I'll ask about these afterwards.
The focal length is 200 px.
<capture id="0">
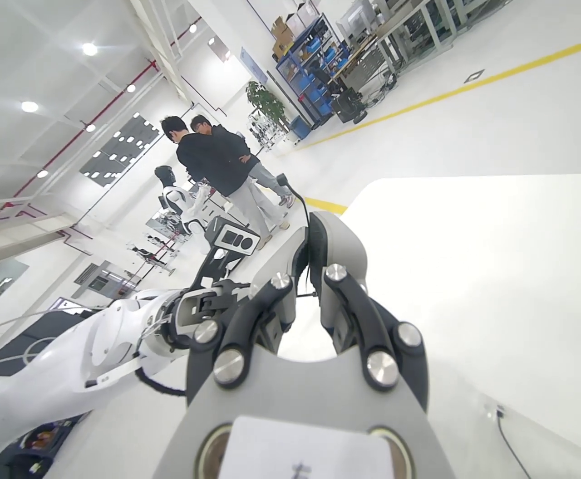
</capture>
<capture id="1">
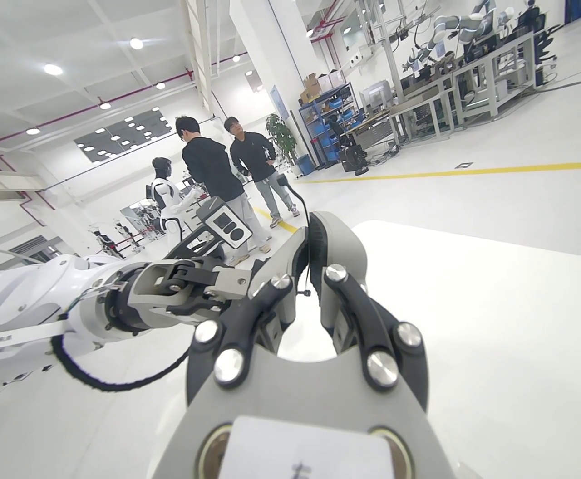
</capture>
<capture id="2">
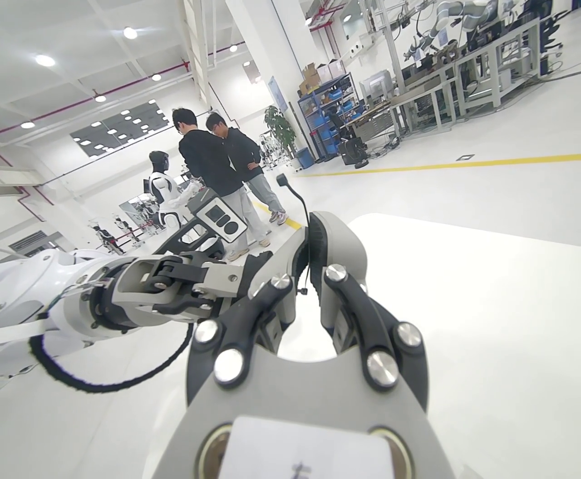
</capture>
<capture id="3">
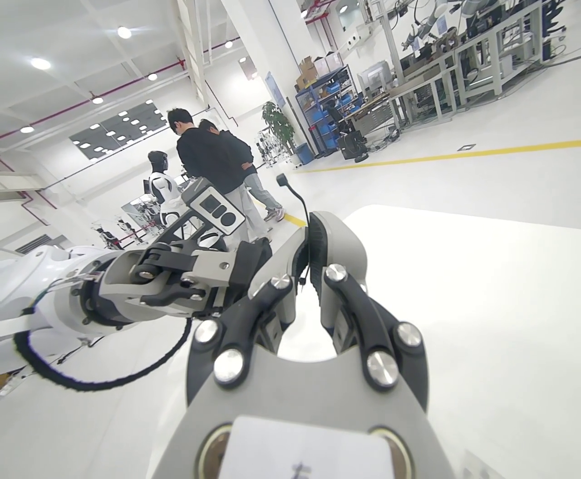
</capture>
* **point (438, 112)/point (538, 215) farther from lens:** point (438, 112)
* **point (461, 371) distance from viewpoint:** 0.20 m
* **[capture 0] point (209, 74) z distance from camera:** 5.55 m
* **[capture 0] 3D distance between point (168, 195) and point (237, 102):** 4.70 m
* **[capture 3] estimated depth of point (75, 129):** 4.76 m
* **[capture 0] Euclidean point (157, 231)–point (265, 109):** 4.18 m
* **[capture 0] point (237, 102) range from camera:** 5.80 m
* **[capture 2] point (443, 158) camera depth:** 2.31 m
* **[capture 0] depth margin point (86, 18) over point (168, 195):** 1.38 m
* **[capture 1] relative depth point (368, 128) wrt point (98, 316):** 3.89 m
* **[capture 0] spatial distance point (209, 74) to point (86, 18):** 2.35 m
